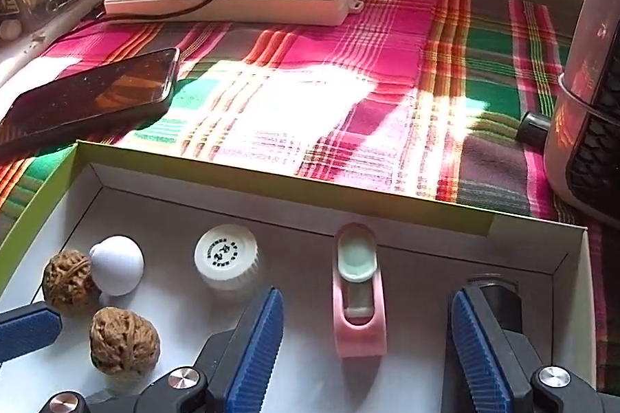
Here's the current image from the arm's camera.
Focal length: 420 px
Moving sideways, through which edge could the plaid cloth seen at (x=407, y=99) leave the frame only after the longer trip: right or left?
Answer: left
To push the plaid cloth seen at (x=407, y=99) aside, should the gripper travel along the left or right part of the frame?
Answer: right
